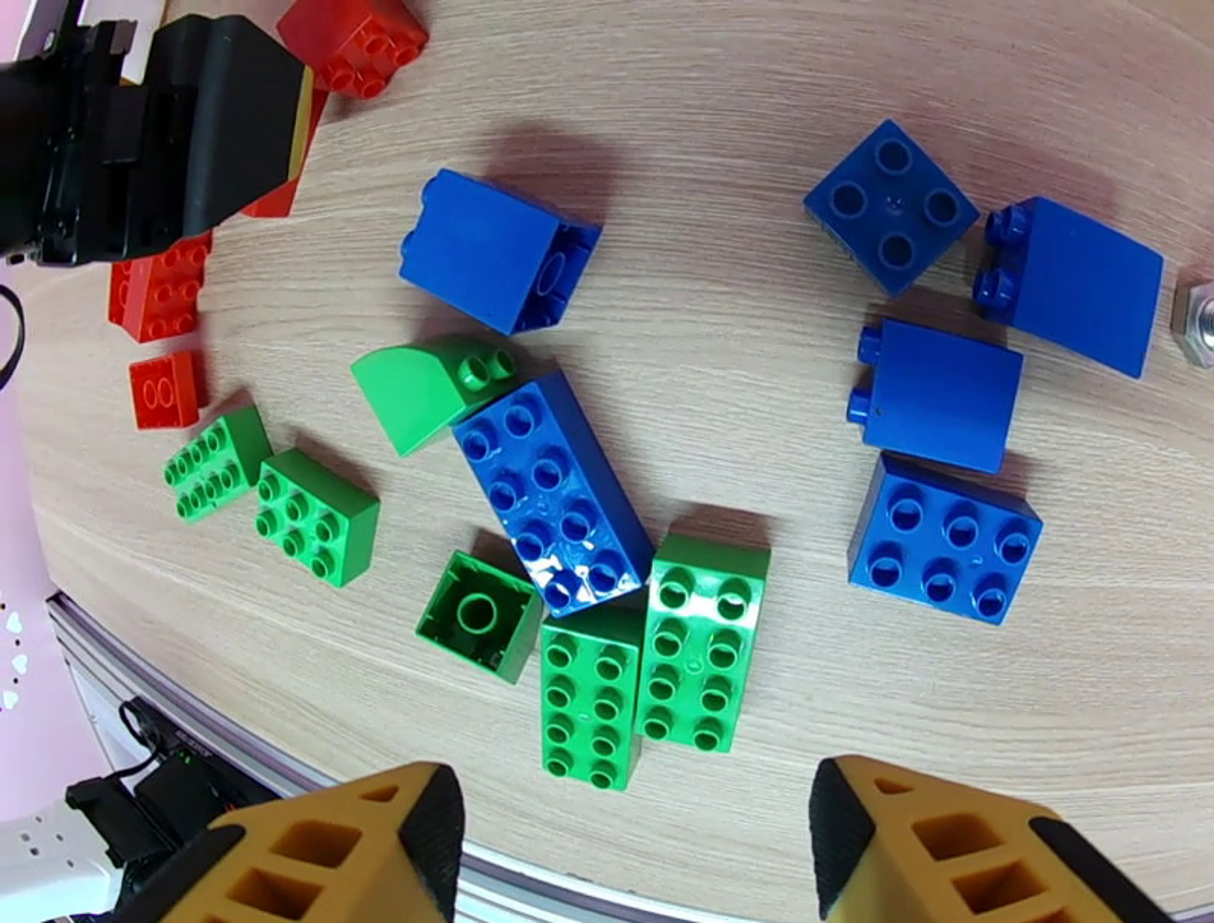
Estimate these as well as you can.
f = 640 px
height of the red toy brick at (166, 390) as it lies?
About 2.3 cm
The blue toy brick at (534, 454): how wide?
About 3.5 cm
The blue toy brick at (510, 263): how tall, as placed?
About 3.2 cm
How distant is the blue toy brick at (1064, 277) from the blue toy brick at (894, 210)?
About 4.3 cm
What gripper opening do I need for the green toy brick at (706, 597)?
About 3.0 cm
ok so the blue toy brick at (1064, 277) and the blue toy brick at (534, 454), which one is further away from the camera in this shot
The blue toy brick at (534, 454)
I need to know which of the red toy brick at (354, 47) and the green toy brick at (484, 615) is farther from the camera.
The green toy brick
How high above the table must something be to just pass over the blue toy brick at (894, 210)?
About 2.3 cm
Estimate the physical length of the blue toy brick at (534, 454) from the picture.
About 6.2 cm
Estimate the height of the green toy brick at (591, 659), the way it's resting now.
About 2.4 cm
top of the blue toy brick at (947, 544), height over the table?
About 2.3 cm
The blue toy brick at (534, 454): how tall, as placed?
About 2.4 cm
